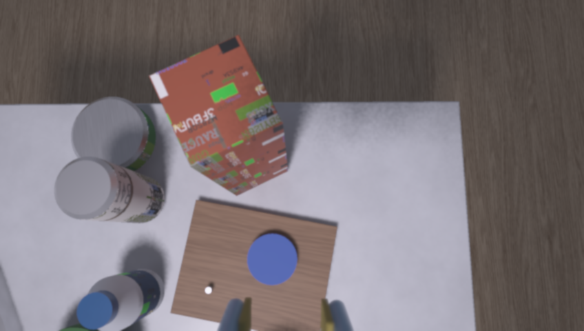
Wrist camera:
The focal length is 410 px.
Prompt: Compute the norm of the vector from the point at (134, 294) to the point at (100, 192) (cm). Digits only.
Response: 10.5

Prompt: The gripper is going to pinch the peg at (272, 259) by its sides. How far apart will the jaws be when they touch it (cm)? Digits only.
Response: 5.3

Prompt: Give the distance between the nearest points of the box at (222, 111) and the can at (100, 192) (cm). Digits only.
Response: 7.2

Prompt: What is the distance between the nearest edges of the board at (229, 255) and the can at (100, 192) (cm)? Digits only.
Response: 3.6

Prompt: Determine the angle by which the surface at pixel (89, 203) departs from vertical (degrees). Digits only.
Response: 90

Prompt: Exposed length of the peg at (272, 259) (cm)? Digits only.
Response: 1.3

